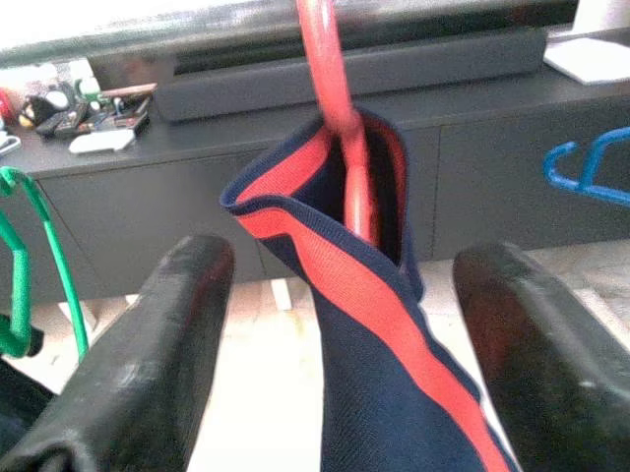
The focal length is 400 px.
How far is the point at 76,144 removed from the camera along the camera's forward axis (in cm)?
76.4

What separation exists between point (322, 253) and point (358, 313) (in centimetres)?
1.7

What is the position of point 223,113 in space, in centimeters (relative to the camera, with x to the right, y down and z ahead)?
(-19.8, -26.2, 83.4)

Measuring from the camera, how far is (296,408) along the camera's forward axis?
2.889 ft

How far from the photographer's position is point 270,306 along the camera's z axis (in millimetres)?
1143

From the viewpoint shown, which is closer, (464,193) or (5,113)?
(464,193)

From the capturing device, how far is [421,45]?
0.759 metres

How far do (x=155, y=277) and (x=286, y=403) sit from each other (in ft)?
2.938

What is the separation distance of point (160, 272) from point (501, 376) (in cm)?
7.0

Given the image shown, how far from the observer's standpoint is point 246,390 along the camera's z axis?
3.050 ft

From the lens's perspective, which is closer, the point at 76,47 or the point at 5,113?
the point at 76,47

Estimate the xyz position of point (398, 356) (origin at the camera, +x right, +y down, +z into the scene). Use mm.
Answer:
(19, 28, 95)

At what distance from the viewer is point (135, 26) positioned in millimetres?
109

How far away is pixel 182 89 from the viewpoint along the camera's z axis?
2.650 ft

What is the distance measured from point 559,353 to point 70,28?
0.457 feet

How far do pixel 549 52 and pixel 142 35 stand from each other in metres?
1.001

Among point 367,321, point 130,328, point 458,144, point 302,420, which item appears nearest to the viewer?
point 130,328

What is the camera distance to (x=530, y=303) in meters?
0.070

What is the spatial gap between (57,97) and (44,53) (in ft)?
3.461

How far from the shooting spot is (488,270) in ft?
0.284

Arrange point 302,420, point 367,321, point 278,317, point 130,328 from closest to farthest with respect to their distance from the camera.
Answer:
point 130,328, point 367,321, point 302,420, point 278,317

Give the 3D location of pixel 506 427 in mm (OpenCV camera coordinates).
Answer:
(37, 38, 79)
